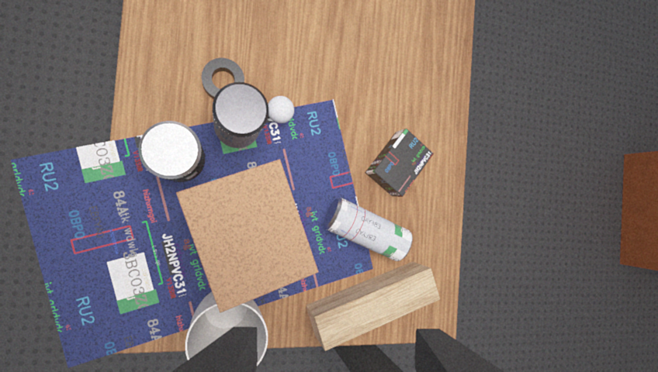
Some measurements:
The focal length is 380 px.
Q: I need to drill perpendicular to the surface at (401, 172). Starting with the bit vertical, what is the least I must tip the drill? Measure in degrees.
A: about 0°
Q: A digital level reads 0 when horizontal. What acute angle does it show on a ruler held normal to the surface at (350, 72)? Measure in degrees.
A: about 90°
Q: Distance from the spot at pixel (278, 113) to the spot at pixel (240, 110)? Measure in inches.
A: about 4 inches
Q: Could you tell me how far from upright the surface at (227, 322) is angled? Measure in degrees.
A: about 90°
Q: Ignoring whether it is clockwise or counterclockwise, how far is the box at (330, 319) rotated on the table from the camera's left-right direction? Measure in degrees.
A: about 18°
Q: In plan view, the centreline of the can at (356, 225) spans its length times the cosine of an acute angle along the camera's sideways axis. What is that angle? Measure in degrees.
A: about 25°
